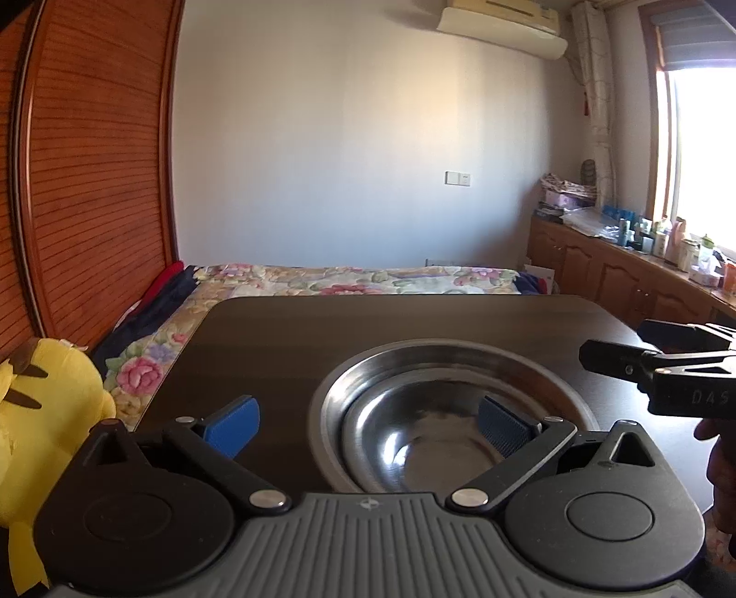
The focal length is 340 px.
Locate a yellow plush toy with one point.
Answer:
(50,405)

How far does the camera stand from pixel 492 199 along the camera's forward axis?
2.104 metres

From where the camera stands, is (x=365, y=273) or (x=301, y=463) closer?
(x=301, y=463)

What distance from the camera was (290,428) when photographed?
273 mm

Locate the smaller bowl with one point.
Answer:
(427,442)

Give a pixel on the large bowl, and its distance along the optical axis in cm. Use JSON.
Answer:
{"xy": [459, 353], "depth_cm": 24.9}

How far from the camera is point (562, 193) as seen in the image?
182.5 centimetres

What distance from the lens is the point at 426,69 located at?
1718 mm

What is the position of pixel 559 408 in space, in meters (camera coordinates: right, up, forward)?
(0.124, -0.058, 0.197)

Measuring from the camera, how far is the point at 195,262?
6.857 feet

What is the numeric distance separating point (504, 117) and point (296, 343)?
88.13 inches

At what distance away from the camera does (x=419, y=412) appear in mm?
233

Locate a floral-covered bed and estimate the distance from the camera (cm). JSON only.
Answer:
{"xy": [358, 279], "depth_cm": 139.2}

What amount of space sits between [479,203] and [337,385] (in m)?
2.188

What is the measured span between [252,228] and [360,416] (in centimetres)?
209.2

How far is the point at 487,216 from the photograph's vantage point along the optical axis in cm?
215.1

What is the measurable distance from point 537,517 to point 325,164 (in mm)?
2150

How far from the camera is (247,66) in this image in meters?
1.597

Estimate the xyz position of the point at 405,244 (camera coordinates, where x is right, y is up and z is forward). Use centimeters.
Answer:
(21.3, 48.8, 219.1)

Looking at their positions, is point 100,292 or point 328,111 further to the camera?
point 328,111

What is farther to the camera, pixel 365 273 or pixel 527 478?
pixel 365 273
